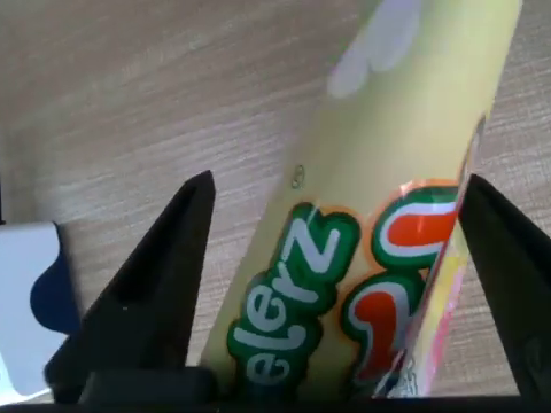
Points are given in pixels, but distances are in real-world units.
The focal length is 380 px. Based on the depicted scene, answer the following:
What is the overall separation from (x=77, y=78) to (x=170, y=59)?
0.071 meters

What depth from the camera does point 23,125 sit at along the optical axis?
0.265m

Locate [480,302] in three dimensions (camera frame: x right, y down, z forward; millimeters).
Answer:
(99, 47, 175)

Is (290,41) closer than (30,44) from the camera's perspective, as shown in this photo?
Yes

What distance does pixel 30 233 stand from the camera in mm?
236

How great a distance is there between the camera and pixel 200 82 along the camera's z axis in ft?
0.683

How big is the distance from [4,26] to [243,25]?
0.608ft

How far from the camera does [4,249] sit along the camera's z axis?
0.219m

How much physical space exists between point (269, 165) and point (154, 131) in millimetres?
75

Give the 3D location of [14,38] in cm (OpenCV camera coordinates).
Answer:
(-17.7, -11.4, 26.3)

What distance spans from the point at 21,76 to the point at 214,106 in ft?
0.503

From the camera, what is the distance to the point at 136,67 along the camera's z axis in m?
0.224

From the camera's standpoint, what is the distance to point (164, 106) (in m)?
0.218

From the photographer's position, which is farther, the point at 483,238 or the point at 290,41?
the point at 290,41

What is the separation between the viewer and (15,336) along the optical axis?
0.212 meters

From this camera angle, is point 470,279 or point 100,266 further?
point 100,266

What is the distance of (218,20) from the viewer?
202mm
